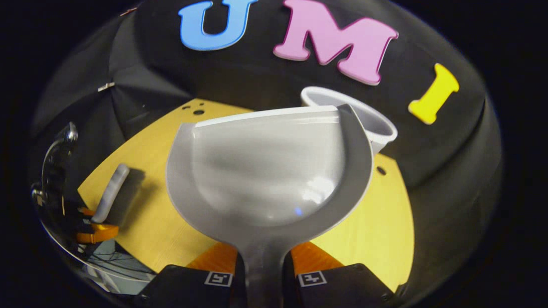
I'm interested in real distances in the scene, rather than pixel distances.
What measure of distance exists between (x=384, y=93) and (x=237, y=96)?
0.48 m

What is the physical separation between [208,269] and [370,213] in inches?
15.48

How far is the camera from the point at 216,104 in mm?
590

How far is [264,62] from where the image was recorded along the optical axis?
0.39m

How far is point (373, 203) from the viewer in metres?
0.35

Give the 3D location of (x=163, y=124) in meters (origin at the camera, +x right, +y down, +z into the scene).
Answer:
(-0.396, -0.128, 0.469)

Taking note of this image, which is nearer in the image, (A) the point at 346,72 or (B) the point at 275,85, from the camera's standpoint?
(A) the point at 346,72

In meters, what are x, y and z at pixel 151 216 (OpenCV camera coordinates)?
(-0.249, 0.143, 0.229)

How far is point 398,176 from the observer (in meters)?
0.43

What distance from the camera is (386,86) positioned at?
0.30m

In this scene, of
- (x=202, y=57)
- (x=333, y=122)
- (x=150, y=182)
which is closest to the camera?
(x=333, y=122)

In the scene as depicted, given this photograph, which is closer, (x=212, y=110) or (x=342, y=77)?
(x=342, y=77)

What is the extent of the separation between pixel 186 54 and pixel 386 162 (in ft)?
2.79

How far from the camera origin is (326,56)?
31.5 cm

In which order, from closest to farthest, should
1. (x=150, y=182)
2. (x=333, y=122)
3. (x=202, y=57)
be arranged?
(x=333, y=122)
(x=150, y=182)
(x=202, y=57)

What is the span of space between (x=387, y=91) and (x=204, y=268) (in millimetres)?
505

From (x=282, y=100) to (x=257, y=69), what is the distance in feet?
0.45

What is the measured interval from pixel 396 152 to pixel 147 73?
3.540 ft

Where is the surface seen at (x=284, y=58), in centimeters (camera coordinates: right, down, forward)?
(3.3, -29.5, 36.4)

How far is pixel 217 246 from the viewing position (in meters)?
0.10

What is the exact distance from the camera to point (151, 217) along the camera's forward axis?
22.9 cm

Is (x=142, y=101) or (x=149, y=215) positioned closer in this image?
(x=149, y=215)

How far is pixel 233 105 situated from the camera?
56.9 centimetres
